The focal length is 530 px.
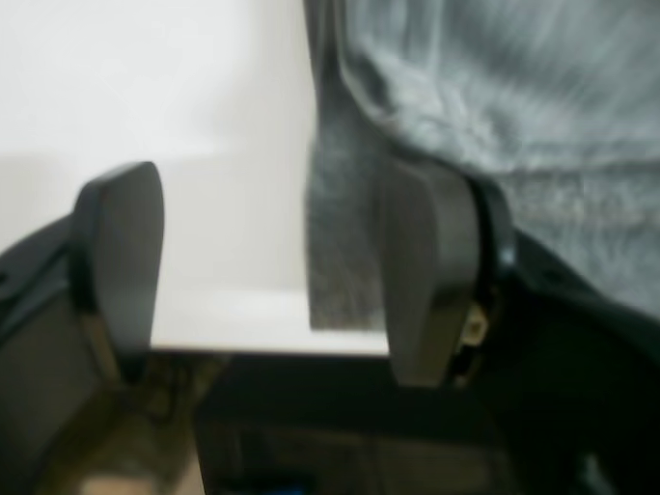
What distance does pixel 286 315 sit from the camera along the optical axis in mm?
181

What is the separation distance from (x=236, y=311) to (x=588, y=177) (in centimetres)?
11.6

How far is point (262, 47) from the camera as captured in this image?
146mm

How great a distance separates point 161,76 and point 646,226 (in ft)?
0.471

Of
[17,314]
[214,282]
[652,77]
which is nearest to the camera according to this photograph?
[17,314]

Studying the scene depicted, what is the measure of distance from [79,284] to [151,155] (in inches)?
3.97

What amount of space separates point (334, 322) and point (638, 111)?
0.338 feet

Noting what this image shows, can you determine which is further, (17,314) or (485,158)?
(485,158)

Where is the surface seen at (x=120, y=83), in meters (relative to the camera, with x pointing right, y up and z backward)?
(-0.068, 0.053, -0.162)

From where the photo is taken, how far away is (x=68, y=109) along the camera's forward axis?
0.560ft

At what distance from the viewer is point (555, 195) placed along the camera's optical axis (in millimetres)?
145

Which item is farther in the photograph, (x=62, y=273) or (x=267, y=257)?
(x=267, y=257)

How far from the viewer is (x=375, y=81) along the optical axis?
0.442ft

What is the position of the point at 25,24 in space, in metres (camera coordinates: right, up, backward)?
(-0.102, 0.074, -0.164)

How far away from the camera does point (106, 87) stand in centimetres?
16.4

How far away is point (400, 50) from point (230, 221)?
0.248ft

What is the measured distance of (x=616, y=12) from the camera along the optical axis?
0.419 ft

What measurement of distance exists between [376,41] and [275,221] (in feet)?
0.208

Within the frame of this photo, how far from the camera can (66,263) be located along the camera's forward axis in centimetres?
8.0

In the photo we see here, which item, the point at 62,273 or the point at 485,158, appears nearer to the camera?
the point at 62,273

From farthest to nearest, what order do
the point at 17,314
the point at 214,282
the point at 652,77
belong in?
the point at 214,282, the point at 652,77, the point at 17,314

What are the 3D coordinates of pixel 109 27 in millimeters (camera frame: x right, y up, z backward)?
(-69, 69, -155)

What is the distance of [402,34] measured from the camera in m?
0.132
